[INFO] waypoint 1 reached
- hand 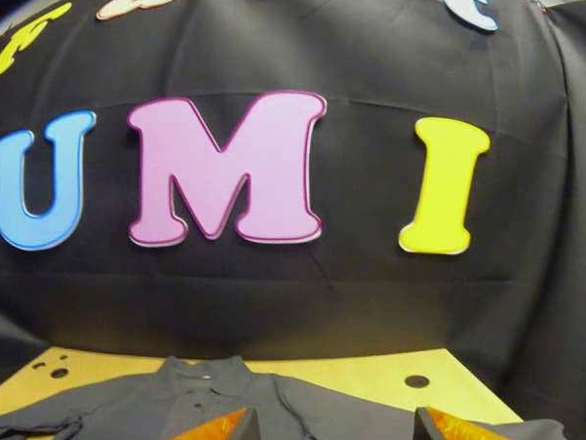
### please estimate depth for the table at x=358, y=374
61.6 cm

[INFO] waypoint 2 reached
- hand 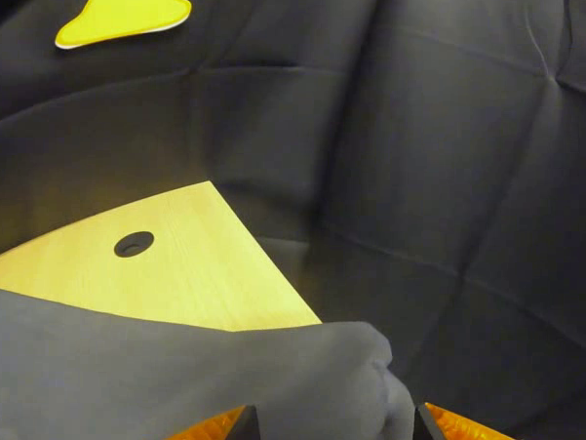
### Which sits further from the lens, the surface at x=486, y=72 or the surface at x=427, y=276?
the surface at x=427, y=276

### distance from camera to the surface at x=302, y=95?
58.2 cm

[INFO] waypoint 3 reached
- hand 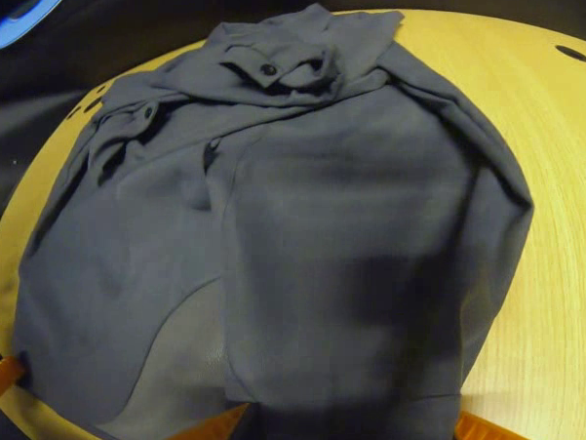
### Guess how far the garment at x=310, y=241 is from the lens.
17.4 cm

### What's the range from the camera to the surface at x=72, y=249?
24.6 cm

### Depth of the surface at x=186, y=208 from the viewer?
21.8 cm

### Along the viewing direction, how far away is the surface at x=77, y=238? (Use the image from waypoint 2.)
41.1 cm

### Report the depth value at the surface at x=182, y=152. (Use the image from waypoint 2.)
52.3 cm

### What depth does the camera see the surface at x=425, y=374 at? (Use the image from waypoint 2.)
49.5 cm

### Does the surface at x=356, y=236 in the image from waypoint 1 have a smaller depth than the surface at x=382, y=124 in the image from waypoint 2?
no

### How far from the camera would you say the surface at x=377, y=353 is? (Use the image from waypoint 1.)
69.6 cm

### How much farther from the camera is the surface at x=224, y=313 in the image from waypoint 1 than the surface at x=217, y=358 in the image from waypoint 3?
48.1 cm

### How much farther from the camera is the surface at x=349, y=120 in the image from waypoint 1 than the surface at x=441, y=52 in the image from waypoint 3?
31.9 cm

